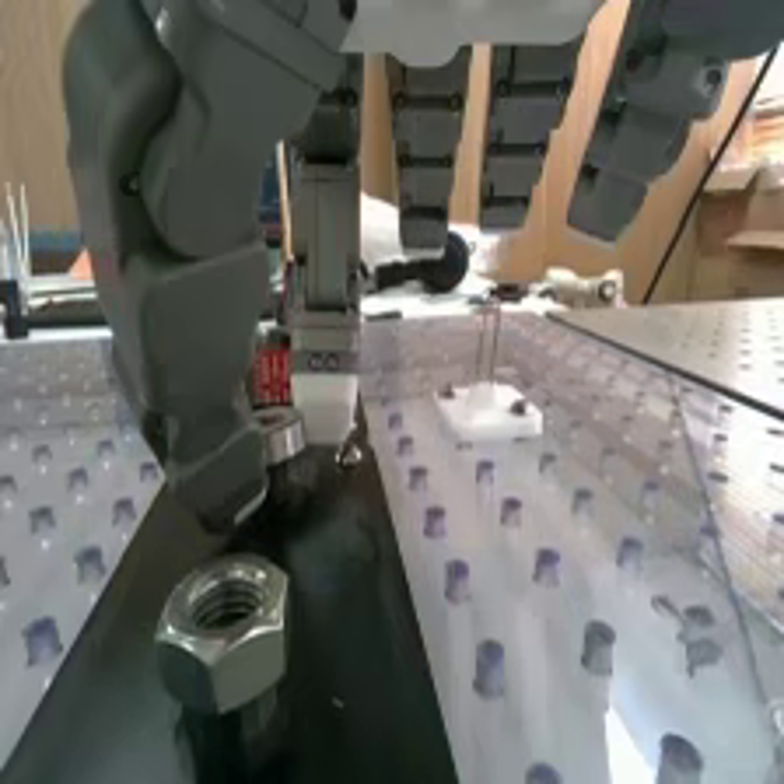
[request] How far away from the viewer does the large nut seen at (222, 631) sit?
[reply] 2.7 in
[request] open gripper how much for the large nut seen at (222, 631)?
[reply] 0.7 in
